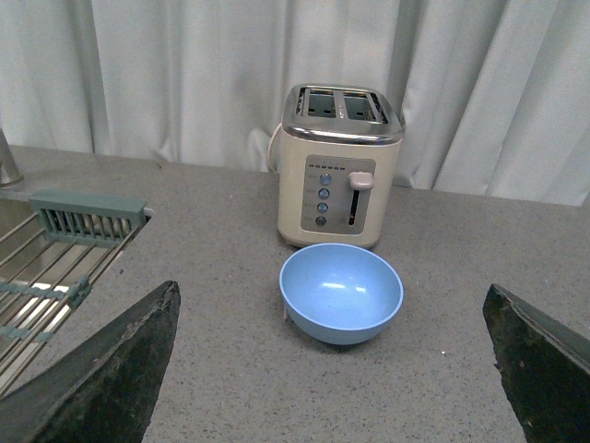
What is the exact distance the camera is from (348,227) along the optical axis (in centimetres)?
49.6

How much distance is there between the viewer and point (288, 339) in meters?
0.403

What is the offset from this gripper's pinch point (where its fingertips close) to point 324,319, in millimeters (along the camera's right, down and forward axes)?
(25, 85, 323)

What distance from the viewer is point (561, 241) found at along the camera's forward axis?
602 millimetres

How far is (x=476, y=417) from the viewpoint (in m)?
0.340

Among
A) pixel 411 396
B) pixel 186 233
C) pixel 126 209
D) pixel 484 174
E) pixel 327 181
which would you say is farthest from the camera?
pixel 484 174

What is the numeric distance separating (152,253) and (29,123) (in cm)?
49.8

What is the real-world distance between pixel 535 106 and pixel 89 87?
0.824 metres

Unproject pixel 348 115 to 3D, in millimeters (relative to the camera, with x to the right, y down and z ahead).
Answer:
(72, -151, 500)

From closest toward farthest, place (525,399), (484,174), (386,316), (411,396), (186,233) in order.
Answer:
(525,399)
(411,396)
(386,316)
(186,233)
(484,174)

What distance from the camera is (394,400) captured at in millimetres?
350

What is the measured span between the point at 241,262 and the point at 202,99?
359 millimetres

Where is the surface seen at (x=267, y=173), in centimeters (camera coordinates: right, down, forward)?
(-5.5, -11.0, 75.0)

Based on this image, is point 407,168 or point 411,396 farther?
point 407,168

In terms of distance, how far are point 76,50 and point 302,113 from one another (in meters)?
0.498

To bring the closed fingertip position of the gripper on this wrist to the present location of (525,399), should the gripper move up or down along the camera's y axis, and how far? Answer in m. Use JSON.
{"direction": "down", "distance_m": 0.018}

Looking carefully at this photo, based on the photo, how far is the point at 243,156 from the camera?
29.59 inches

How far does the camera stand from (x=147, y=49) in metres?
0.652

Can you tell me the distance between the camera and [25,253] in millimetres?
599

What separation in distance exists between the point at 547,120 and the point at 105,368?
2.480 feet

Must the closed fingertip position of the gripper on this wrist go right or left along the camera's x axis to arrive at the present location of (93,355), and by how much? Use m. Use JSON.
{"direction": "left", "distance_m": 0.047}

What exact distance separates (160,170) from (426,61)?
0.524 metres

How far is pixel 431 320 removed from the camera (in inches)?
17.26

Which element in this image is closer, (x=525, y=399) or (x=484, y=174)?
(x=525, y=399)

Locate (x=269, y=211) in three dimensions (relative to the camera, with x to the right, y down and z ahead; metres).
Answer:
(-0.042, -0.026, 0.623)

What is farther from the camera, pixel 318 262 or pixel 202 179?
pixel 202 179

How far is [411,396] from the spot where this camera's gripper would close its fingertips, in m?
0.308
